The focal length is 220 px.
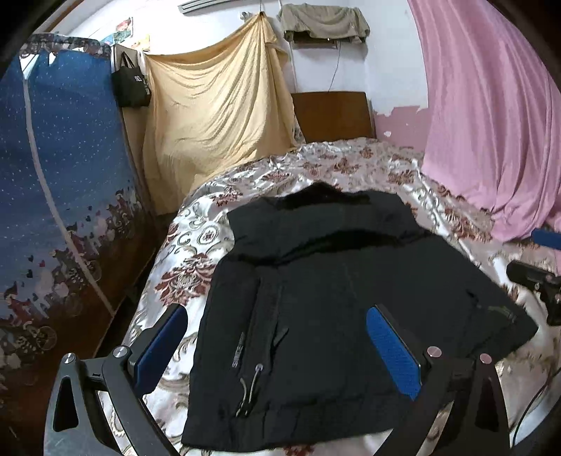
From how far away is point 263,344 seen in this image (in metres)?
0.222

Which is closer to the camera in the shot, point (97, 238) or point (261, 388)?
point (261, 388)

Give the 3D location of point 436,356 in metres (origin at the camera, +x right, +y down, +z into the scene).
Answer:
(0.061, 0.043, 0.057)

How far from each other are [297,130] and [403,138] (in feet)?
2.879

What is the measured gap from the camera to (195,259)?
475mm

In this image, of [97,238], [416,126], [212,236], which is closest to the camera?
[212,236]

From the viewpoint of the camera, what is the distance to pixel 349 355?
19.6 cm

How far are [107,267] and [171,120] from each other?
3.585 ft

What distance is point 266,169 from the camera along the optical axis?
1082 millimetres

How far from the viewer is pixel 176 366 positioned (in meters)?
0.223

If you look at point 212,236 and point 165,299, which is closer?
point 165,299

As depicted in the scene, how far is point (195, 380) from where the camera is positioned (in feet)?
0.569

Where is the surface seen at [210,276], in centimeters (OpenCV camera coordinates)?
(-13.2, 6.4, 41.0)

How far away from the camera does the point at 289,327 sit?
0.248 m

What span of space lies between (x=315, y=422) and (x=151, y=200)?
5.223ft

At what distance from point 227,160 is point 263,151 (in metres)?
0.271

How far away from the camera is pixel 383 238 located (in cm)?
43.9

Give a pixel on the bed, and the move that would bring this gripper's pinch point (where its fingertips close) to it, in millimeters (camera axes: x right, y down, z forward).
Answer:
(350,164), offset (377, -444, 887)
